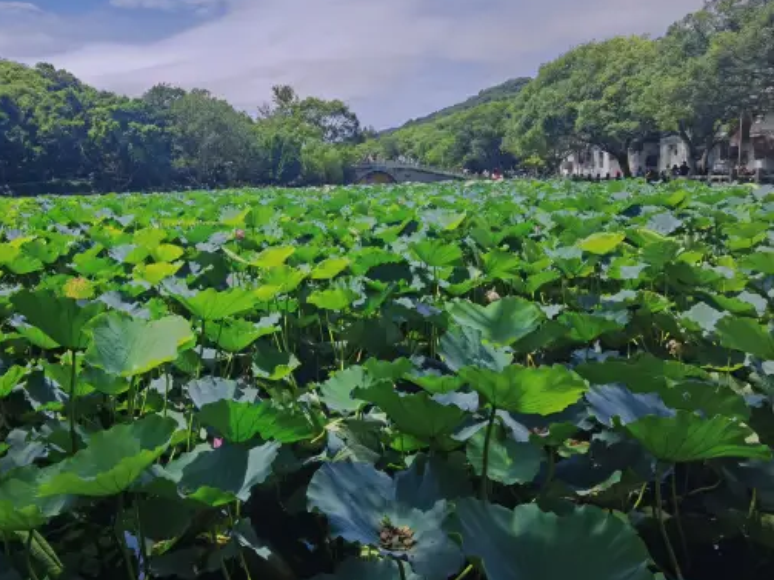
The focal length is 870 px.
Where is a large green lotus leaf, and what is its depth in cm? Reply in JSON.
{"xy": [380, 510], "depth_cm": 259.9}
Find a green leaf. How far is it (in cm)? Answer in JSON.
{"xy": [696, 437], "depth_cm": 260.5}
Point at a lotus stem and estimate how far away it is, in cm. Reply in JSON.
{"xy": [662, 525], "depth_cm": 263.8}
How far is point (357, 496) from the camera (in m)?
2.603
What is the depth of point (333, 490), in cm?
260.0
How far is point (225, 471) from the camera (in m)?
2.608
